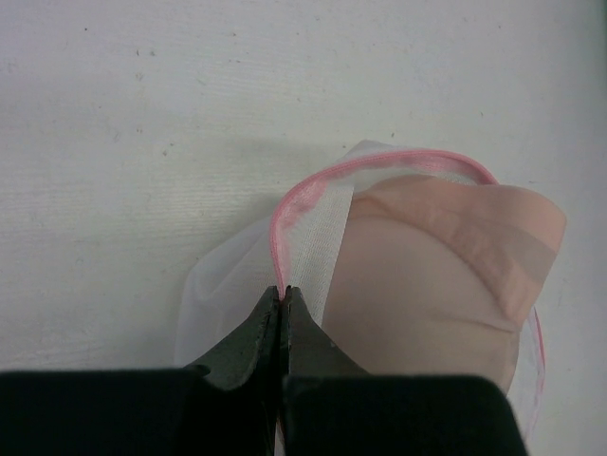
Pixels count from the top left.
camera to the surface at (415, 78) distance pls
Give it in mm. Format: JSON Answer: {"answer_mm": 291}
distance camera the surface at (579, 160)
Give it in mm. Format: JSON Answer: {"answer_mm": 371}
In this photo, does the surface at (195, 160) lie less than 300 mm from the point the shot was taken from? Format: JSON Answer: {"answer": true}
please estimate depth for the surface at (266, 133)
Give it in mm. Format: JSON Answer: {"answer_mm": 235}
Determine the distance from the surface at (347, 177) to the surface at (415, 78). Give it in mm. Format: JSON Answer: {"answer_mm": 163}
